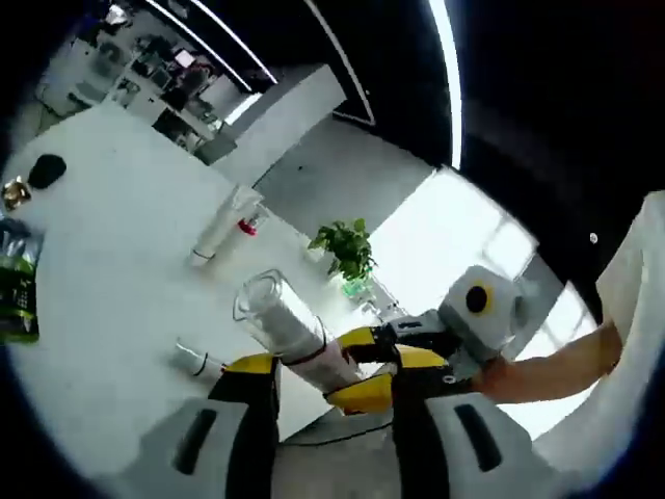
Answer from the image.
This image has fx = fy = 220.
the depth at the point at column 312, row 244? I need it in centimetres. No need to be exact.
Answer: 135 cm.
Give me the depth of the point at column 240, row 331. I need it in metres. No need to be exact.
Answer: 0.34 m.
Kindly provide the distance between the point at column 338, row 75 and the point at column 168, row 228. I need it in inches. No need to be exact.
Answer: 133 in.
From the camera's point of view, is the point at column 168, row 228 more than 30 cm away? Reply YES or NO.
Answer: YES.
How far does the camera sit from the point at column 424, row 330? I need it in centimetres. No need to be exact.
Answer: 18 cm.
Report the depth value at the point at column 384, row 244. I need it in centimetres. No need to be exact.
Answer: 267 cm.
